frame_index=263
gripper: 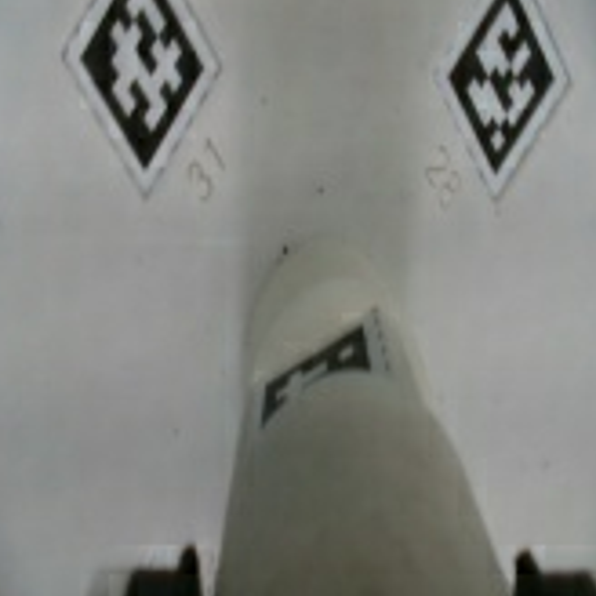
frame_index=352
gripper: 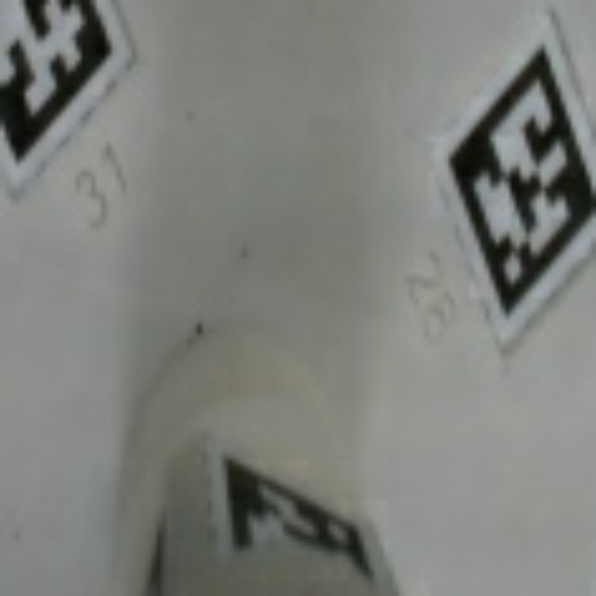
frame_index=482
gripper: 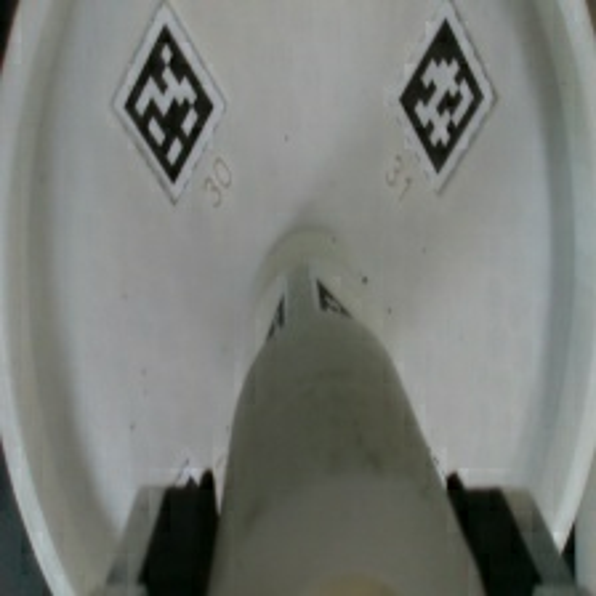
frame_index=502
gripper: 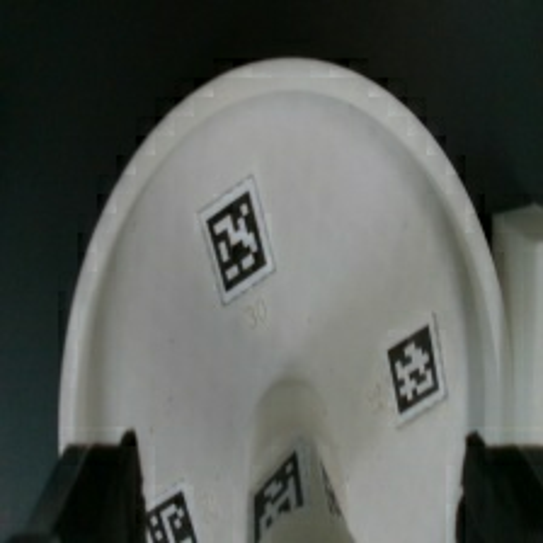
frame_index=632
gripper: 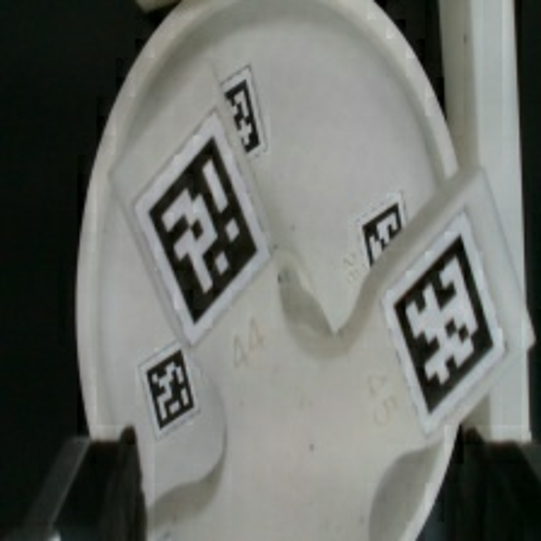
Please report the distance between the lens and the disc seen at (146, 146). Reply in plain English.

Its depth is about 9.4 cm.

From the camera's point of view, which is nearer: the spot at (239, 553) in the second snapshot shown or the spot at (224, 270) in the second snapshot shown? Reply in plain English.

The spot at (239, 553) in the second snapshot shown.

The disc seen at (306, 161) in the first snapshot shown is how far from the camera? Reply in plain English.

Roughly 14.1 cm from the viewpoint.

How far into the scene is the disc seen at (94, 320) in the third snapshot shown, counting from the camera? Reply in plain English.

Looks like 14.4 cm.

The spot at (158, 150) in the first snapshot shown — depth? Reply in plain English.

13.7 cm or so.

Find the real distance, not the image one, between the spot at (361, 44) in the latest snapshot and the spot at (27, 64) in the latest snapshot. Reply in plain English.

I'd say 17.1 cm.

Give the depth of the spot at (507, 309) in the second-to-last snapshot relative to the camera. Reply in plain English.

Close to 16.3 cm.

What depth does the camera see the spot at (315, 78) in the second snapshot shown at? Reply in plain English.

Around 14.1 cm.

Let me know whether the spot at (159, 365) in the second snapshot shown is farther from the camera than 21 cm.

Nope

